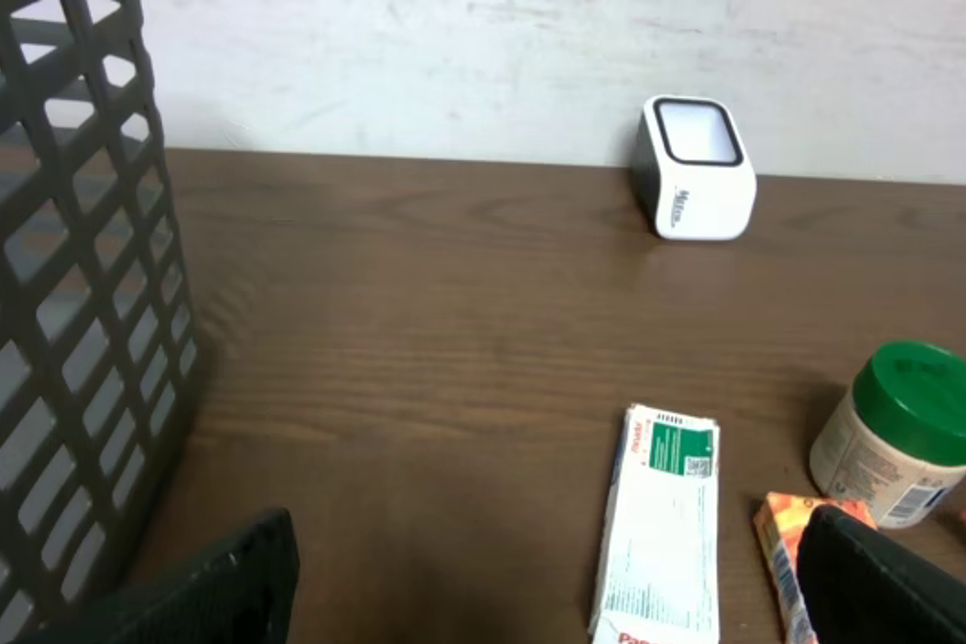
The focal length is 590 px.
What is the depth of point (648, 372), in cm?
39.8
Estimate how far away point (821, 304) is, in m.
0.48
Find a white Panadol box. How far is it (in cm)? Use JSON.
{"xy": [655, 606], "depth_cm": 25.3}
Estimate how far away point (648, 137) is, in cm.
53.2
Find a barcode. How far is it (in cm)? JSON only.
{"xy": [917, 493], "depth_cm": 29.1}
